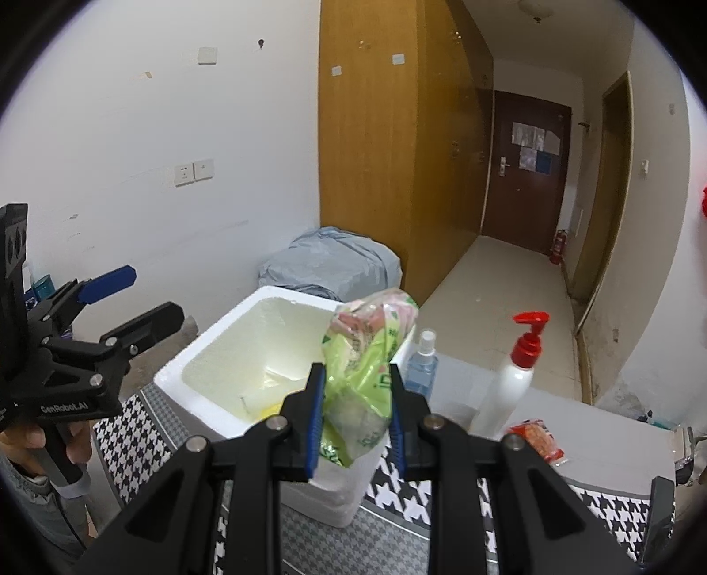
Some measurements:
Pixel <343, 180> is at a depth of 1385 mm.
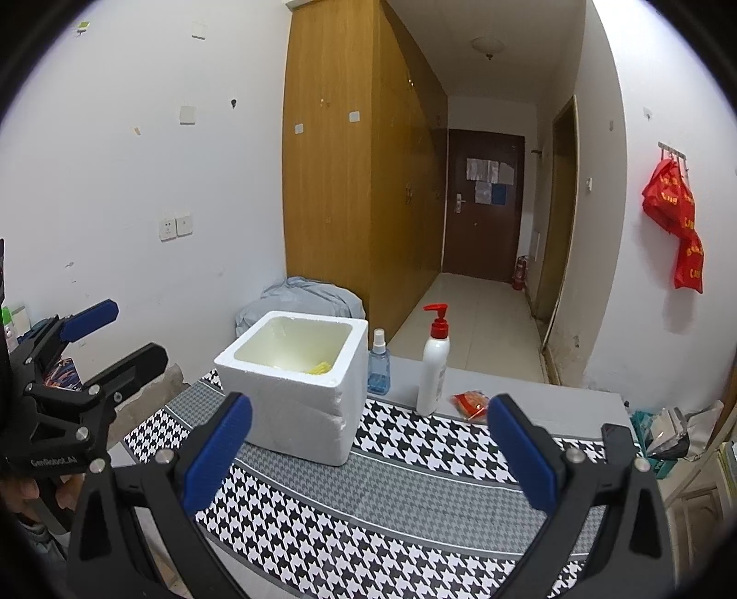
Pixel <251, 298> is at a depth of 1538 mm.
